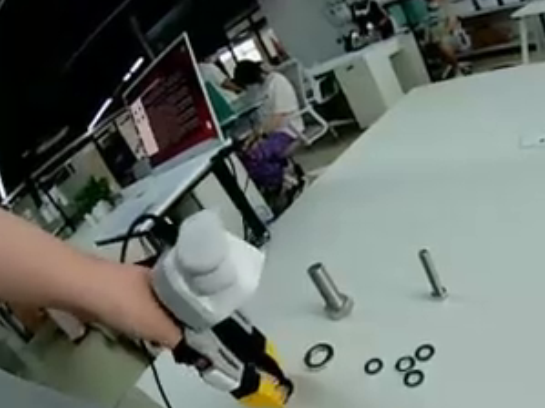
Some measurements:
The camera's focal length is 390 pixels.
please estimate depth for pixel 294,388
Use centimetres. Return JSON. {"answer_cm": 35.3}
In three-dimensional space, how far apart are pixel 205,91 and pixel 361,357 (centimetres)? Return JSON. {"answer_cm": 59.3}
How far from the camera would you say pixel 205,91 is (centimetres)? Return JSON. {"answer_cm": 74.3}
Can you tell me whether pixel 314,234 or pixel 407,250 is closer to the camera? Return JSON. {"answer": "pixel 407,250"}
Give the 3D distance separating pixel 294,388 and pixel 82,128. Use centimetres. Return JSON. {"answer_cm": 633.0}
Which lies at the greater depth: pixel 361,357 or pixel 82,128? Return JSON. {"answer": "pixel 82,128"}
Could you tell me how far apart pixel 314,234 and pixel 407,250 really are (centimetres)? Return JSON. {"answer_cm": 20.3}
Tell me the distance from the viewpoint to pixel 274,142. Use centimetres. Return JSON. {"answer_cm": 316.6}
